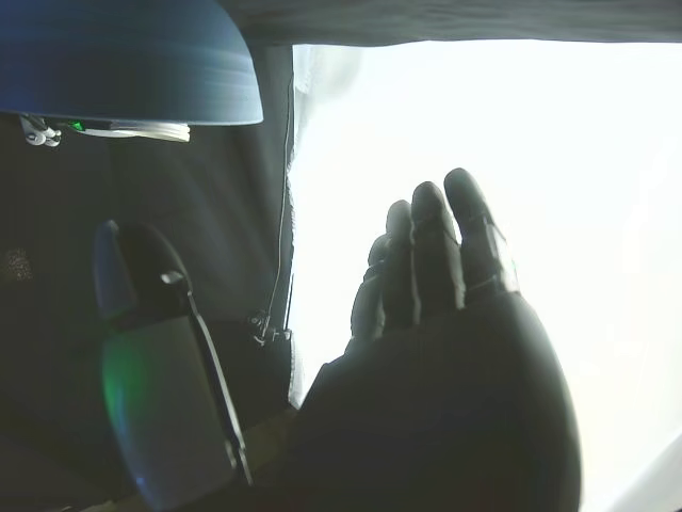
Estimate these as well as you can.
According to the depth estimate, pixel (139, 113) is 13.4 cm from the camera.
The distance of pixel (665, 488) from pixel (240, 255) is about 58.1 cm.
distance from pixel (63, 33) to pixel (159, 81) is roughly 3.6 cm
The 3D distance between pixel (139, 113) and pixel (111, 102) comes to 1.0 cm.
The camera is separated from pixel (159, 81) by 13.5 cm.
